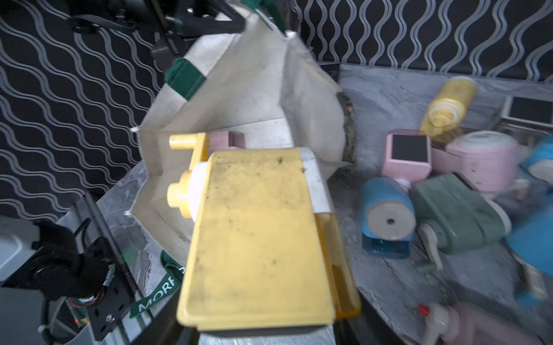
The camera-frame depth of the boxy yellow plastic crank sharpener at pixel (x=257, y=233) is 74 mm.
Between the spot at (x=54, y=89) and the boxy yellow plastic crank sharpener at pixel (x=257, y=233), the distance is 643 mm.
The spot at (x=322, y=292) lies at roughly 62 mm from the camera.
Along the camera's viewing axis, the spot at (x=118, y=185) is 549 mm out.
